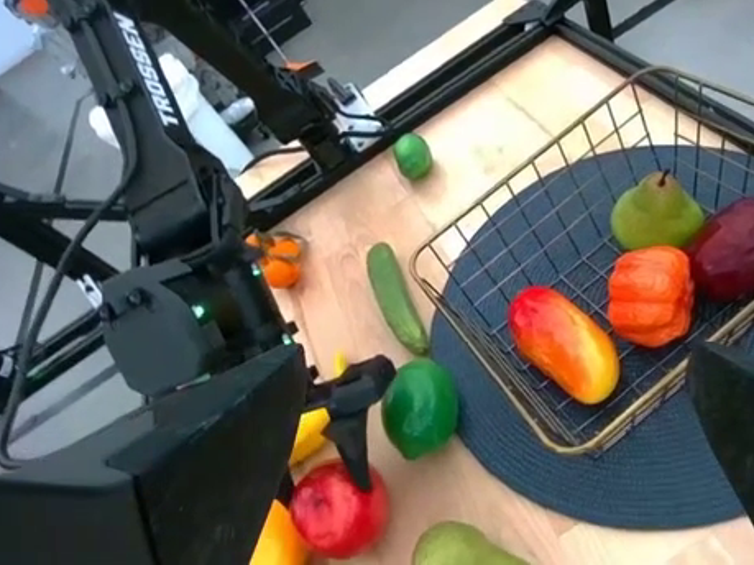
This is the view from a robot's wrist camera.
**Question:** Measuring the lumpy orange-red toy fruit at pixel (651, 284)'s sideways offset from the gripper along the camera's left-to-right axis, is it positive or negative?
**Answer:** positive

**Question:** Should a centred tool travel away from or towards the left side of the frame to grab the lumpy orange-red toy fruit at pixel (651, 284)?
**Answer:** away from

